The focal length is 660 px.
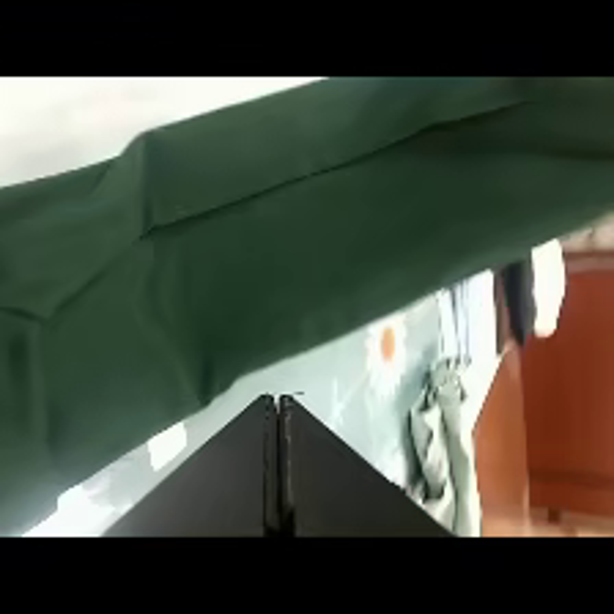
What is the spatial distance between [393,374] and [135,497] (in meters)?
0.421

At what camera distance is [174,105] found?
395 millimetres

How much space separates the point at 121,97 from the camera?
1.173ft

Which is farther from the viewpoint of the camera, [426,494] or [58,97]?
[426,494]

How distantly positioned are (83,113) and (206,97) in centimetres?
11.0

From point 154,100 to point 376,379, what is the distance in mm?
403

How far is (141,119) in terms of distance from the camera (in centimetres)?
37.1

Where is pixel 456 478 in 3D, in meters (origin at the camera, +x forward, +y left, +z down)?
(0.867, -0.224, 0.212)

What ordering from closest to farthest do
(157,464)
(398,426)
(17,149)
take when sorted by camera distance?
(17,149)
(157,464)
(398,426)

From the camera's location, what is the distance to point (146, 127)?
375 millimetres

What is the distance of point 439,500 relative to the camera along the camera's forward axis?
0.839m

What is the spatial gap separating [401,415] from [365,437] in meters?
0.109

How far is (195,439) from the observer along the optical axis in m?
0.417

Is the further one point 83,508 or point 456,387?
point 456,387

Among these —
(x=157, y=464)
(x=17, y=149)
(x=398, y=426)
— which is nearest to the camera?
(x=17, y=149)

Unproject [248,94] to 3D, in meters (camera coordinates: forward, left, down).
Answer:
(0.464, 0.027, -0.158)

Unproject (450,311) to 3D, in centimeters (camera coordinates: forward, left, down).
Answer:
(94.7, -23.7, -0.9)

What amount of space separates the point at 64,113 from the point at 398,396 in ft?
1.736

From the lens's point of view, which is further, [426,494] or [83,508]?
[426,494]

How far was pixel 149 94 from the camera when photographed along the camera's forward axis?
1.234 feet

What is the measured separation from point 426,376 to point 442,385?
0.025m

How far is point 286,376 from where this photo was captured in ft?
1.704

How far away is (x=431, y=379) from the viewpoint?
860 millimetres
